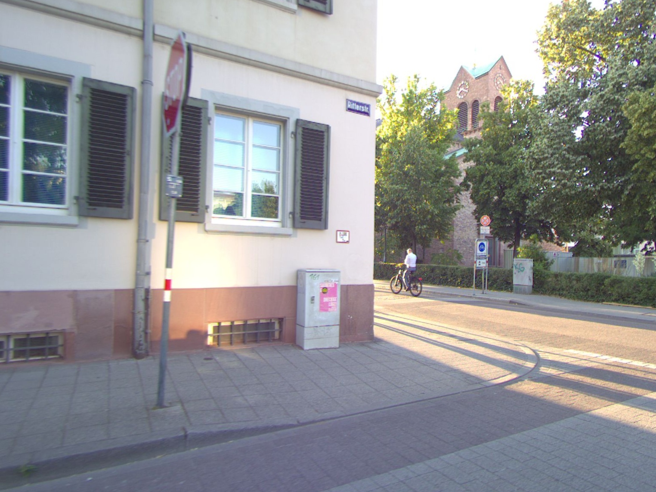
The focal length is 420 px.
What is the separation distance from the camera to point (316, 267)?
6429 millimetres

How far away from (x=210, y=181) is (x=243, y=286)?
5.49ft

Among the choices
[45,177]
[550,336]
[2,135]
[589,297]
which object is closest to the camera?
[2,135]

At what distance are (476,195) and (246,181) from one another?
120 ft

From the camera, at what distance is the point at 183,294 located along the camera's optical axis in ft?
19.3

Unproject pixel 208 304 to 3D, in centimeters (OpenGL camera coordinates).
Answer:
(-166, -79, -603)

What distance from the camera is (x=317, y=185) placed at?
6.76 metres

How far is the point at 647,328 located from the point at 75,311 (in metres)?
10.2

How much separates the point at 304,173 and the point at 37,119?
11.6 ft

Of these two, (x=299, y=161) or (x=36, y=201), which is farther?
(x=299, y=161)

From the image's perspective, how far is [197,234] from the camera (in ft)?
19.7

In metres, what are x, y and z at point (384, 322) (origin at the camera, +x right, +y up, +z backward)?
(1.19, -1.54, -8.76)

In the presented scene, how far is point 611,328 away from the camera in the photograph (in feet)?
27.5

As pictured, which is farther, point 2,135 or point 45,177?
point 45,177

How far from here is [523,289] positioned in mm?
17201

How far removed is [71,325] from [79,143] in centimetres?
209

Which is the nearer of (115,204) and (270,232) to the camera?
(115,204)

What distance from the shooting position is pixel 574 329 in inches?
328

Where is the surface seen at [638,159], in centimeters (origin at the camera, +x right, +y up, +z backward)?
(1161, 313, -1507)

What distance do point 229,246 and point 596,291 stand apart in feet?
46.7

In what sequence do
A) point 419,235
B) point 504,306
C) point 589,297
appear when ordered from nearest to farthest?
point 504,306
point 589,297
point 419,235

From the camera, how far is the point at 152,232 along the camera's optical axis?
18.8 feet

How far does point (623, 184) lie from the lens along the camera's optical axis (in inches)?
632
